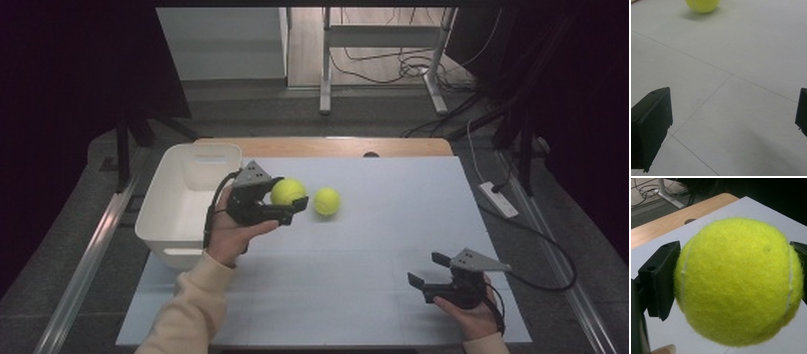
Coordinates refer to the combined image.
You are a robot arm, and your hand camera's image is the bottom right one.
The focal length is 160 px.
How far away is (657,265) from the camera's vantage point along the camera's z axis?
8.1 cm

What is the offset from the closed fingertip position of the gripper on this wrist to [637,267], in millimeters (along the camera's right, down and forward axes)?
(-180, 7, 231)

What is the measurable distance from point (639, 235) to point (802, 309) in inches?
17.19

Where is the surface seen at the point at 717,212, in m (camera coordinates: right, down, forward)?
(-0.005, -0.170, 0.508)

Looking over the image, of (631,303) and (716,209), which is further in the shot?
(716,209)

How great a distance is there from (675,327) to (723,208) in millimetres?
408

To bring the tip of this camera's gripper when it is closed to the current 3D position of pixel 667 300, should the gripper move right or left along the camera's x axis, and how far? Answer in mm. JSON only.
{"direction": "left", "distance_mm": 36}

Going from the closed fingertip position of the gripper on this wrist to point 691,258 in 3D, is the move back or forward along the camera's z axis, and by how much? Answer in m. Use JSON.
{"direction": "back", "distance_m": 0.028}

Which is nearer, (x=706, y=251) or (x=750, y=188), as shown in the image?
(x=706, y=251)

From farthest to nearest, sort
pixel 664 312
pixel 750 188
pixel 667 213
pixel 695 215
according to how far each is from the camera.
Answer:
pixel 667 213
pixel 750 188
pixel 695 215
pixel 664 312

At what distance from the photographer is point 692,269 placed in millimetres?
78

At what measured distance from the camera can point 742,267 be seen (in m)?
0.07

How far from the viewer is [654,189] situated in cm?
202.4

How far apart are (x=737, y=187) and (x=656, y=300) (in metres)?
1.63

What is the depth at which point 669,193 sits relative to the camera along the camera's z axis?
200.9 centimetres

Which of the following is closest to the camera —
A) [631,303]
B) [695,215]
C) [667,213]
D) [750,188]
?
[631,303]

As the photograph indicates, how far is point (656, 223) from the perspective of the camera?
484mm

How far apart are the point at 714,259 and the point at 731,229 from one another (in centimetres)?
1.9

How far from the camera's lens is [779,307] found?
0.07 meters

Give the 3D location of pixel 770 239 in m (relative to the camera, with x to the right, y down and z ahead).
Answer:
(0.026, -0.014, 0.080)

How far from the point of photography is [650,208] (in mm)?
1762

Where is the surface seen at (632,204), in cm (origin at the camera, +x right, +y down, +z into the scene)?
(-96.1, -67.9, 178.2)

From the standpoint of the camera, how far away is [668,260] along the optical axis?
8.9 centimetres

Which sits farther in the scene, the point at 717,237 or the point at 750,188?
the point at 750,188

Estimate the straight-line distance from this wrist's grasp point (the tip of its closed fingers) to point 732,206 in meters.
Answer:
0.48

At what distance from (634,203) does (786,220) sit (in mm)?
1836

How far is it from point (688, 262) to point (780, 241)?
49mm
